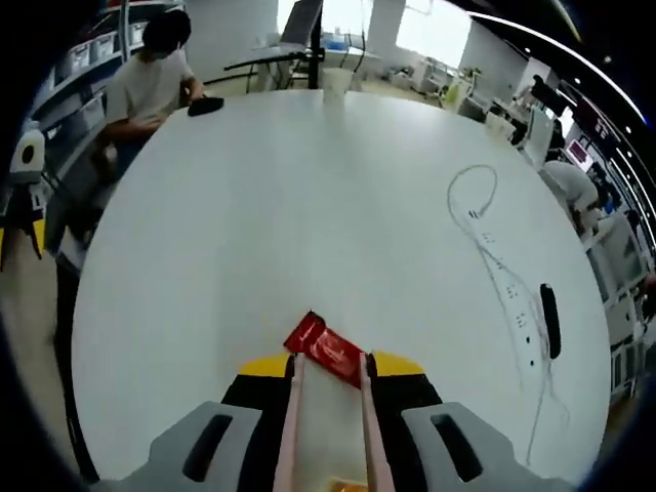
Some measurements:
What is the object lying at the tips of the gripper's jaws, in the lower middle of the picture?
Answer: A small red packet
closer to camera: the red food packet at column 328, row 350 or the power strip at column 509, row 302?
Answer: the red food packet
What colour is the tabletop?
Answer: The tabletop is white.
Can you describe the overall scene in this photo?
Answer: A gripper reaches over a large, mostly clear table in a bright indoor workspace, with a small packet near its jaws. A cable and a power strip lie on the right side of the table. People, shelves and equipment can be seen in the background.
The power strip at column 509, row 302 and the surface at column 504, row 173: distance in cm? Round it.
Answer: 38 centimeters
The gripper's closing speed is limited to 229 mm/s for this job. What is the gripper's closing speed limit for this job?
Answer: 229 mm/s
